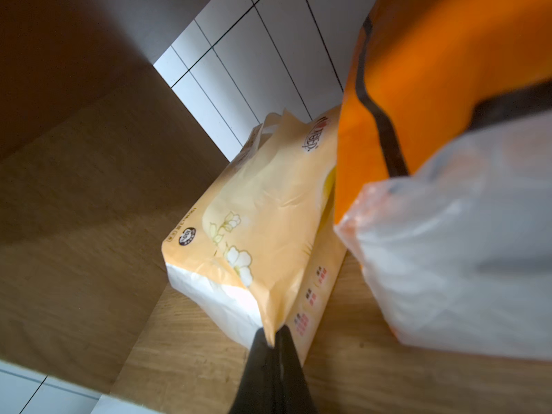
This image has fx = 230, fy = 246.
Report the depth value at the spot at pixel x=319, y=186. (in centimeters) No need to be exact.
11 centimeters.
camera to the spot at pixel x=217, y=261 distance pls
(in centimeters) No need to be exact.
11 centimeters.
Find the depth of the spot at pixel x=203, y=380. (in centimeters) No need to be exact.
13 centimeters.
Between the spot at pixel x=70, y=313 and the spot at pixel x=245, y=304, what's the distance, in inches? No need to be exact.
6 inches.
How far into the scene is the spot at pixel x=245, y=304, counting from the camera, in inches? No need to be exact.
4 inches.
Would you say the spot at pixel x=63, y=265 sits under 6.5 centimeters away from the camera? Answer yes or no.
No.
